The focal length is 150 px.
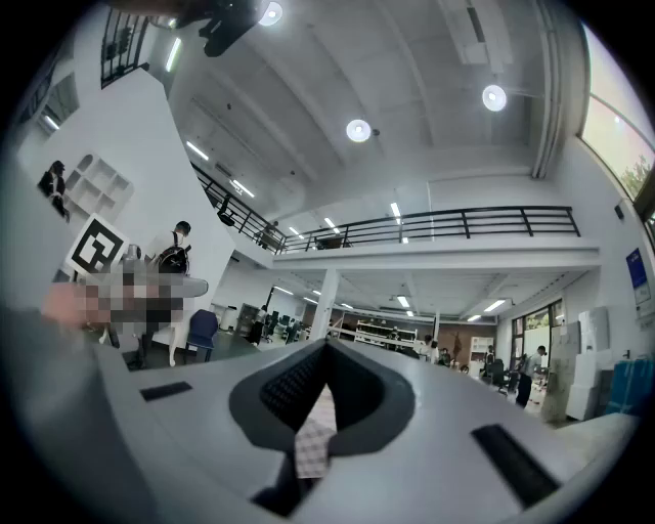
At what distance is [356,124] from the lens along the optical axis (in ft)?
8.65

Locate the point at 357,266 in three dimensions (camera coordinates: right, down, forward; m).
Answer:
(0.542, 0.055, 3.053)

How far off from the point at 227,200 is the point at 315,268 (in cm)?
344.3

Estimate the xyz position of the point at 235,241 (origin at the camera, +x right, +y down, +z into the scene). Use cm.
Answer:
(-262.0, -63.4, 385.6)

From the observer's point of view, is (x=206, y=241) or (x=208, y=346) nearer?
(x=208, y=346)

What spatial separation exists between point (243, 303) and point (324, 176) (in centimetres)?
572.8

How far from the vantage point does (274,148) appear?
4765mm

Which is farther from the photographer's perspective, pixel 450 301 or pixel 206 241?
pixel 450 301

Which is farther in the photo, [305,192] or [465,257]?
[305,192]

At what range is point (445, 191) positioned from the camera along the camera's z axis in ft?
9.69

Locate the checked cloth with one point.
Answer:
(313, 439)

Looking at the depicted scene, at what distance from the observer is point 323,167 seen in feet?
17.00

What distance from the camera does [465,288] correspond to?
118.51 inches

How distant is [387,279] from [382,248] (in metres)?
1.38

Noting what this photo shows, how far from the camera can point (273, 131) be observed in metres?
4.17

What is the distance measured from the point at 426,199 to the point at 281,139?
5.57 meters

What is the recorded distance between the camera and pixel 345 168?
503.6 cm

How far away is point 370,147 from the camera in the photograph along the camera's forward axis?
4.13 m
